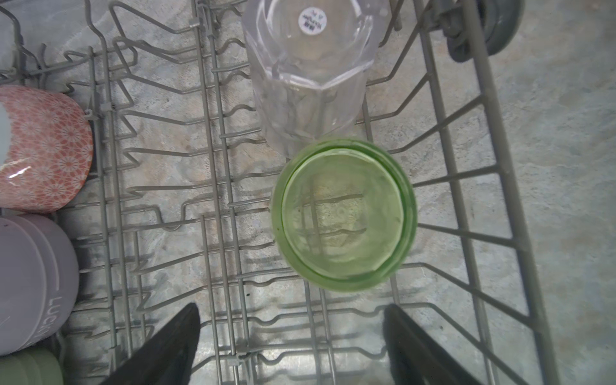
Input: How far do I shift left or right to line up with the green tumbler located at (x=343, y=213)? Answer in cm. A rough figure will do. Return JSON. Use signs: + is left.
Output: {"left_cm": -5}
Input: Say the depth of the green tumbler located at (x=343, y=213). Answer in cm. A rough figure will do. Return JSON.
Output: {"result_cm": 19}
